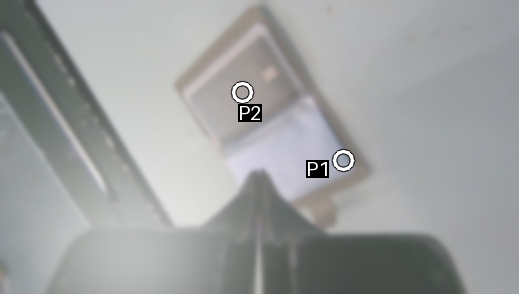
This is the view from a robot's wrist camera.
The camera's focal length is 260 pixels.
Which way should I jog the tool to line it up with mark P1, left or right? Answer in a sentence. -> In the photo, mark P1 is found to the right of the gripper.
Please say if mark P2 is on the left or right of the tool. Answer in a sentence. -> Relative to the end effector, mark P2 falls on the left.
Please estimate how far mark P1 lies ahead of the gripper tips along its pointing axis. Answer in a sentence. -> For the fingertips to be even with mark P1, the arm must advance 0.042 m.
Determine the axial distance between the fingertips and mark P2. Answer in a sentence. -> Projected onto the approach axis, the distance from the fingertips to mark P2 comes to 0.088 m.
